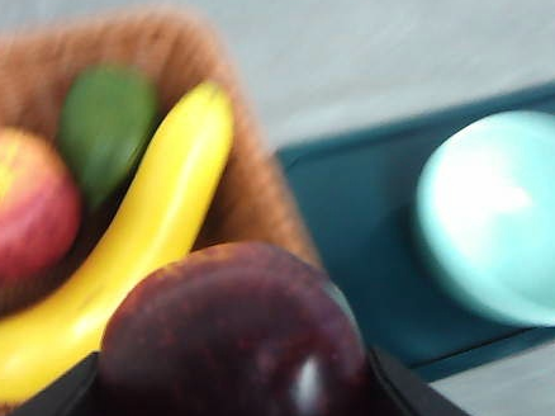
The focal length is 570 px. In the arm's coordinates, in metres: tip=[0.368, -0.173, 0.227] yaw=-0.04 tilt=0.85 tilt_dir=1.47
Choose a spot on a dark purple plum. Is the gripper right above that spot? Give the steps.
Dark purple plum: at (235, 386)
Spot straight below the gripper: (242, 366)
Gap right in the image ≈ -0.004 m
Gap up in the image ≈ -0.010 m
Image right, in the arm's axes = (cos(yaw), sin(yaw)) = (cos(-0.04), sin(-0.04)) = (0.999, -0.040)
Image up, in the arm's axes = (-sin(yaw), cos(yaw)) = (0.040, 0.999)
Move = gap right * image right + gap up * image up = -0.004 * (0.999, -0.040) + (-0.010) * (0.040, 0.999) = (-0.004, -0.010) m
Goal = tip + move = (0.368, -0.173) + (-0.004, -0.010) = (0.364, -0.183) m
Length of the move = sqrt((-0.004)^2 + (-0.010)^2) = 0.011 m
Lined up (within 0.02 m)? 0.011 < 0.02, so yes
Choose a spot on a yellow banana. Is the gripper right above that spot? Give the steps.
Yellow banana: at (95, 279)
Spot straight below the gripper: (242, 366)
Gap right in the image ≈ -0.060 m
Gap up in the image ≈ 0.078 m
Image right, in the arm's axes = (cos(yaw), sin(yaw)) = (cos(-0.04), sin(-0.04)) = (0.999, -0.040)
Image up, in the arm's axes = (-sin(yaw), cos(yaw)) = (0.040, 0.999)
Move = gap right * image right + gap up * image up = -0.060 * (0.999, -0.040) + 0.078 * (0.040, 0.999) = (-0.057, 0.080) m
Goal = tip + move = (0.368, -0.173) + (-0.057, 0.080) = (0.311, -0.093) m
Length of the move = sqrt((-0.057)^2 + 0.080^2) = 0.098 m
Lined up (within 0.02 m)? 0.098 >= 0.02, so no
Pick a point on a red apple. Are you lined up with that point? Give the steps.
Red apple: at (1, 203)
Spot straight below the gripper: (242, 366)
Gap right in the image ≈ -0.101 m
Gap up in the image ≈ 0.103 m
Image right, in the arm's axes = (cos(yaw), sin(yaw)) = (cos(-0.04), sin(-0.04)) = (0.999, -0.040)
Image up, in the arm's axes = (-sin(yaw), cos(yaw)) = (0.040, 0.999)
Move = gap right * image right + gap up * image up = -0.101 * (0.999, -0.040) + 0.103 * (0.040, 0.999) = (-0.097, 0.107) m
Goal = tip + move = (0.368, -0.173) + (-0.097, 0.107) = (0.271, -0.066) m
Length of the move = sqrt((-0.097)^2 + 0.107^2) = 0.144 m
Lined up (within 0.02 m)? 0.144 >= 0.02, so no
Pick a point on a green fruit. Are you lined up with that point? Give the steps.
Green fruit: at (108, 127)
Spot straight below the gripper: (242, 366)
Gap right in the image ≈ -0.059 m
Gap up in the image ≈ 0.154 m
Image right, in the arm's axes = (cos(yaw), sin(yaw)) = (cos(-0.04), sin(-0.04)) = (0.999, -0.040)
Image up, in the arm's axes = (-sin(yaw), cos(yaw)) = (0.040, 0.999)
Move = gap right * image right + gap up * image up = -0.059 * (0.999, -0.040) + 0.154 * (0.040, 0.999) = (-0.053, 0.156) m
Goal = tip + move = (0.368, -0.173) + (-0.053, 0.156) = (0.315, -0.017) m
Length of the move = sqrt((-0.053)^2 + 0.156^2) = 0.165 m
Lined up (within 0.02 m)? 0.165 >= 0.02, so no
